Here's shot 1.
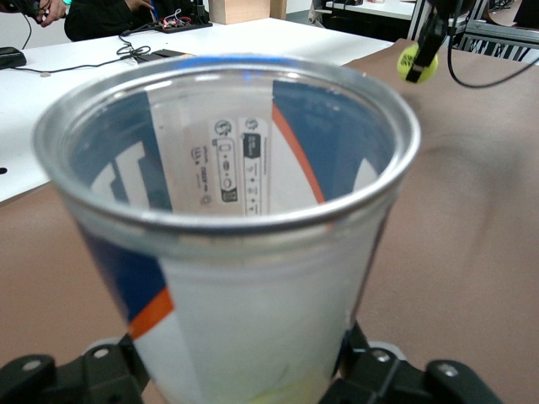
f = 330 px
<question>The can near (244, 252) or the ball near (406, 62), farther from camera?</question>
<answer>The ball is more distant.</answer>
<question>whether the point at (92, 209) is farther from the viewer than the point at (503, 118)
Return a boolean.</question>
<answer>false</answer>
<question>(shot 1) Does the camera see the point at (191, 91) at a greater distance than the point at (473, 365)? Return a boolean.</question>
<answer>false</answer>
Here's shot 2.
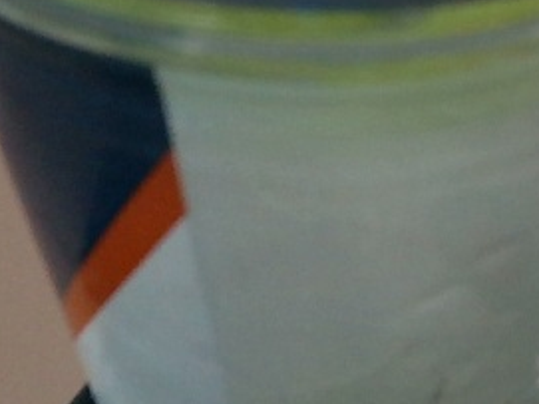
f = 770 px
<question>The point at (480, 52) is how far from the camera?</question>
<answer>Depth: 6.2 centimetres.</answer>
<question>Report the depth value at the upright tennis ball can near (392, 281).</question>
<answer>Estimated at 7.7 centimetres.</answer>
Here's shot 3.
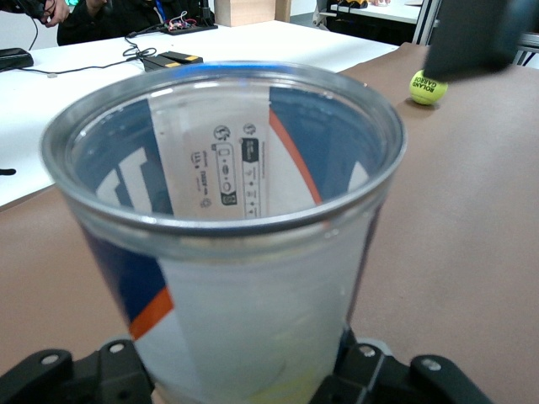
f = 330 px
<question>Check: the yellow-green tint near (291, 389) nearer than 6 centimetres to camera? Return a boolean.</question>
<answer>false</answer>
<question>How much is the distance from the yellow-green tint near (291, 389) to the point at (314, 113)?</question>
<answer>I'd say 10.0 centimetres.</answer>
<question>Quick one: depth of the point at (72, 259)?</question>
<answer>Depth: 30.4 centimetres.</answer>
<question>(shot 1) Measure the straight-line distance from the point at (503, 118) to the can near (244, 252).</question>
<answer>Approximately 72.0 centimetres.</answer>
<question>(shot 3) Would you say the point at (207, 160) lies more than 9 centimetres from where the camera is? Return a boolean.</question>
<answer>true</answer>
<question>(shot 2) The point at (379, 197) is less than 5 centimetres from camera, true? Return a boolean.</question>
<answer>false</answer>
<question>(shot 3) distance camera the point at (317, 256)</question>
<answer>I'd say 7.4 centimetres.</answer>
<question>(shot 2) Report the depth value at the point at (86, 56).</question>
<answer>6.7 centimetres from the camera.</answer>
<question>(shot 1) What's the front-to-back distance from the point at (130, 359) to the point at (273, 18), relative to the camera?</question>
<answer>I'd say 136.6 centimetres.</answer>
